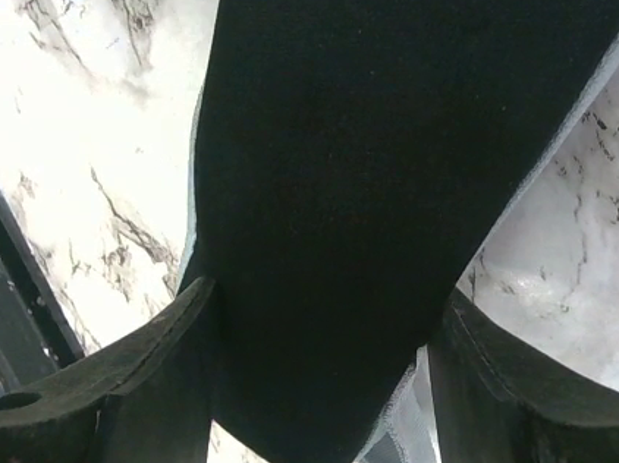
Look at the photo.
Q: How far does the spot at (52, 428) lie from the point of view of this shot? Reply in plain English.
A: Somewhere near 6.4 centimetres.
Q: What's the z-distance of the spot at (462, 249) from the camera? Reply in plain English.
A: 10.3 centimetres, roughly.
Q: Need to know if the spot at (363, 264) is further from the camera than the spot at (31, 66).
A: No.
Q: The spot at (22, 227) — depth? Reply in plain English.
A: It's about 25.6 centimetres away.
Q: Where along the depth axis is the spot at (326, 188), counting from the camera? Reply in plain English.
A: Estimated at 10.9 centimetres.
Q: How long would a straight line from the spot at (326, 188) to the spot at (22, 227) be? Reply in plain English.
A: Looks like 19.3 centimetres.
